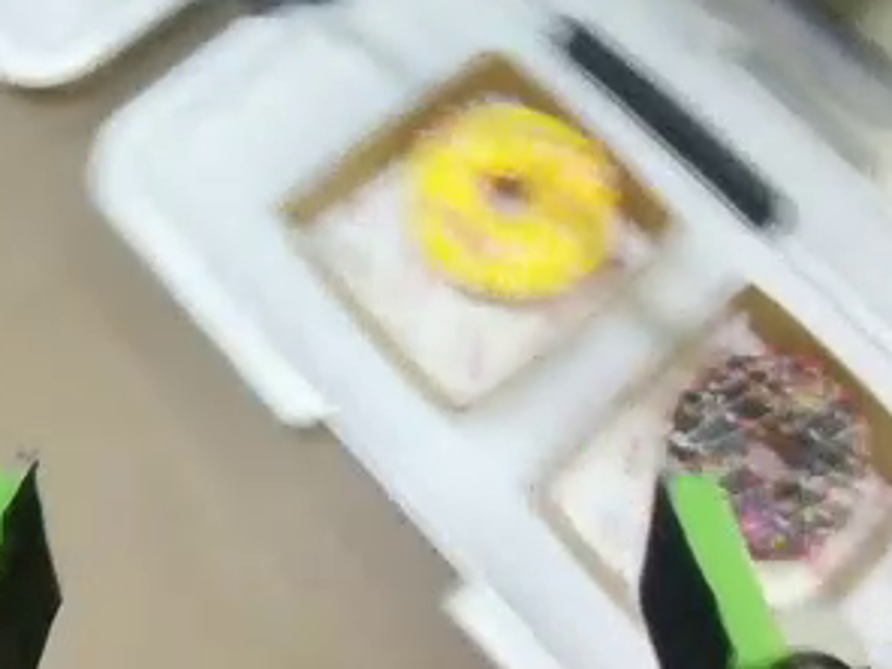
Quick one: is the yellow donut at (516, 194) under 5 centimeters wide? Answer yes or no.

No

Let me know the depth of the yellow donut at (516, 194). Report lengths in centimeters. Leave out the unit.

49.8

